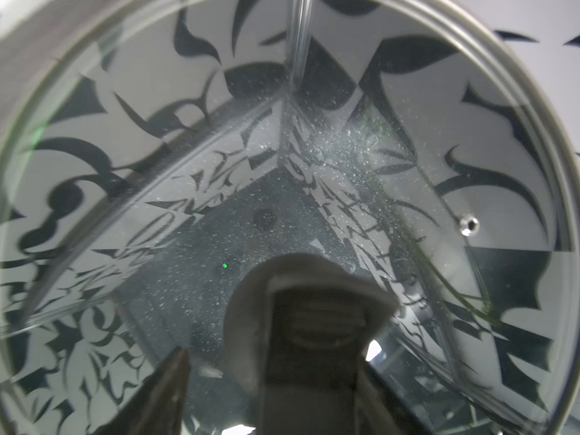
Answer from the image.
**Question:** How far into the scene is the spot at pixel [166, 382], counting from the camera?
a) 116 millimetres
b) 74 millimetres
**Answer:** b

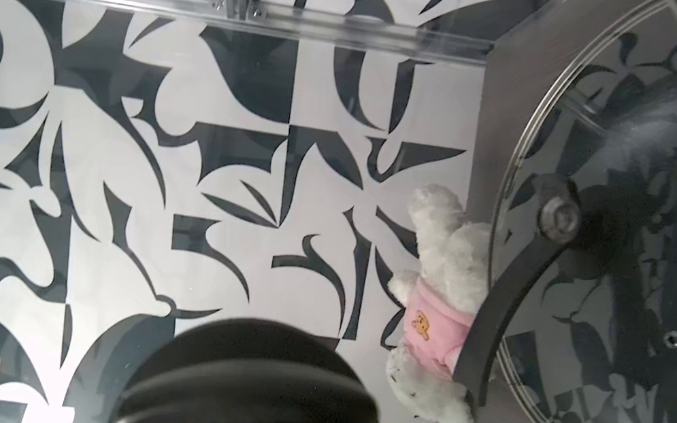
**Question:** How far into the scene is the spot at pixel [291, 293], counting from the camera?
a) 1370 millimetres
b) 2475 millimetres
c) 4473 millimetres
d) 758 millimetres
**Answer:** d

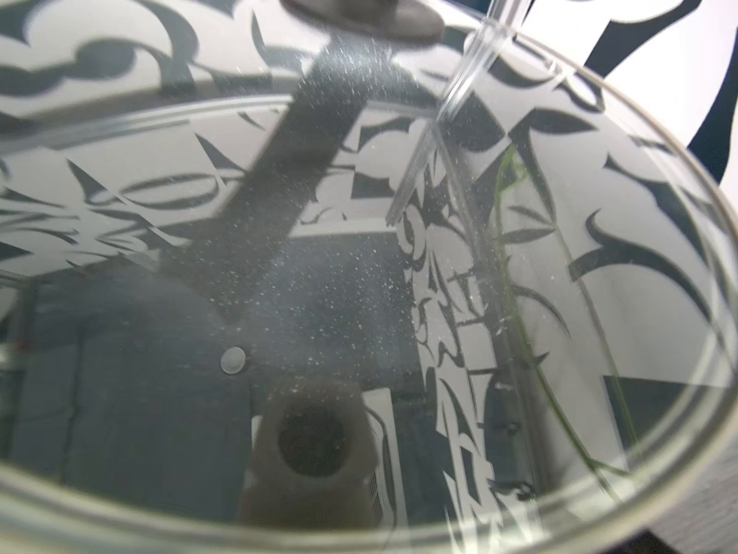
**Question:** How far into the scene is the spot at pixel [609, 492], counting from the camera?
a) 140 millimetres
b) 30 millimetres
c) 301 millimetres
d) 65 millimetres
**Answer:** d

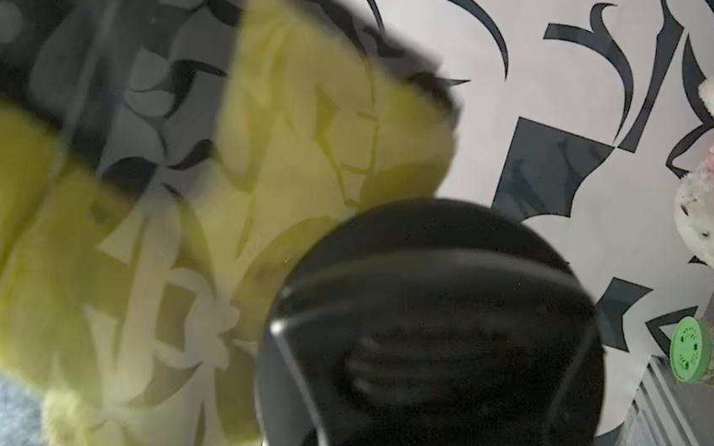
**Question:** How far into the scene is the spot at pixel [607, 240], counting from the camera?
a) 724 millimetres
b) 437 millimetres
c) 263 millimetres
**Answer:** a

